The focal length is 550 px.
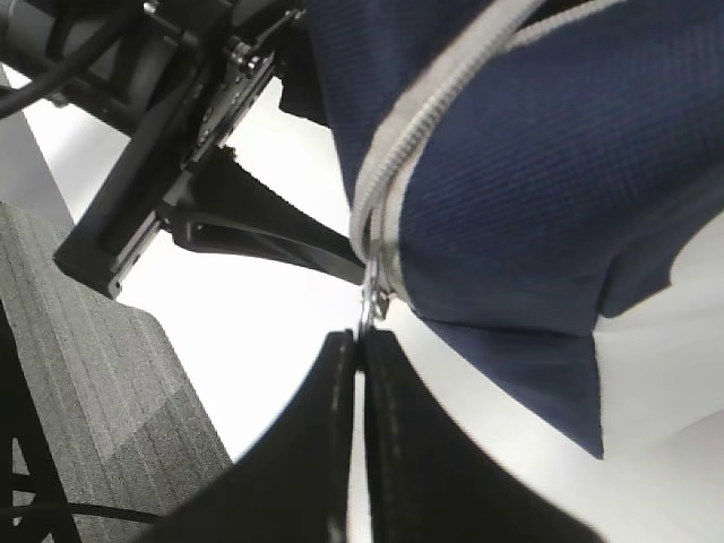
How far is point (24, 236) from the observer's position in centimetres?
173.2

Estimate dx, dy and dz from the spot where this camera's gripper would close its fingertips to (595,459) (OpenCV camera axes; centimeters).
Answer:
(10.2, 6.6, 12.5)

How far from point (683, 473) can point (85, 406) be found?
1391 mm

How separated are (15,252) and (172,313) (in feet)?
5.375

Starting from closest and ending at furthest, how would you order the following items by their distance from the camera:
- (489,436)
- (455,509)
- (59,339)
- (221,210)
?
(455,509)
(221,210)
(489,436)
(59,339)

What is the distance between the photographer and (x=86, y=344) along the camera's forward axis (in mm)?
1426

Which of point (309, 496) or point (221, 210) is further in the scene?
point (221, 210)

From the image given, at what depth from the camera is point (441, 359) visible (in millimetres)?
292

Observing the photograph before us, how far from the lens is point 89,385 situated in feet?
4.465

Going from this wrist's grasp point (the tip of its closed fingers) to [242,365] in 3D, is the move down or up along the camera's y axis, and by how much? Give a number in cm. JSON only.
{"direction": "down", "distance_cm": 4.5}

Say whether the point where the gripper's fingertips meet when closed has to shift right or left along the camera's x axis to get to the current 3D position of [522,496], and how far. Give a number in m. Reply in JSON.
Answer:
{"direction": "right", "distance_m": 0.019}

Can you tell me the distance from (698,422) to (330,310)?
0.624ft

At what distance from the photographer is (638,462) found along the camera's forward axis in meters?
0.239

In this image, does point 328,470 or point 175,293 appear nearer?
point 328,470

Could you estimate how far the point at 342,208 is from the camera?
358 millimetres

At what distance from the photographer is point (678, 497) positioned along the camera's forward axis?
0.228 m

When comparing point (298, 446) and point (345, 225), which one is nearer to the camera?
point (298, 446)

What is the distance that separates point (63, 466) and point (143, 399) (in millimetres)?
245

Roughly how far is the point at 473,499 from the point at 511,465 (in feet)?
0.707

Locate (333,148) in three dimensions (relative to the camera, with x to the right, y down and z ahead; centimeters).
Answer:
(-2.2, -7.0, 38.2)

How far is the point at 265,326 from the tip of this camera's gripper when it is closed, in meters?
0.233

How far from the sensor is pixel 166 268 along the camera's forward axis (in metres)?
0.401

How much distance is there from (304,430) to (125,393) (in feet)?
4.516

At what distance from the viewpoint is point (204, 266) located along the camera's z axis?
0.386m

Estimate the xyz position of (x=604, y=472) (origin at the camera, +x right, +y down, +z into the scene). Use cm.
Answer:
(10.4, 9.6, 24.2)

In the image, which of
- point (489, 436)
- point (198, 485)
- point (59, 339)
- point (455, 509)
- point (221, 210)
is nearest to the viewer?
point (455, 509)

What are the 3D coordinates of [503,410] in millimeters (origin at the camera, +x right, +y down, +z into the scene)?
(67, 77, 269)
